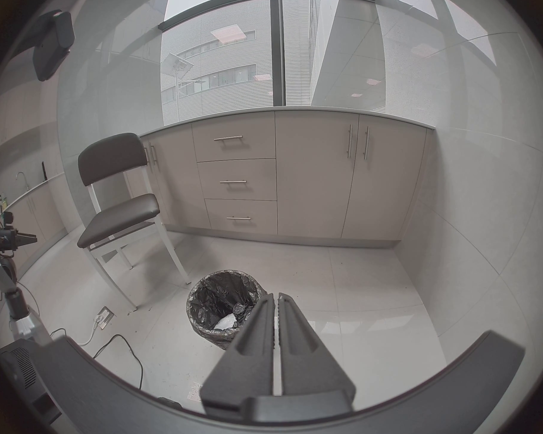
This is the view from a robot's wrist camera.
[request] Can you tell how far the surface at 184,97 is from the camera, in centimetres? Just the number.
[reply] 106.8
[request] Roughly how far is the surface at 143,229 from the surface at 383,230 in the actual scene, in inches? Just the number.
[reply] 47.8
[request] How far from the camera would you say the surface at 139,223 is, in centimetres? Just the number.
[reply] 51.1
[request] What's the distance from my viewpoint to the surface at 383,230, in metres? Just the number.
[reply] 0.793
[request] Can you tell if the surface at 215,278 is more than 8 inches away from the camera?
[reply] yes
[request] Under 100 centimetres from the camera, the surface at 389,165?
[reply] yes
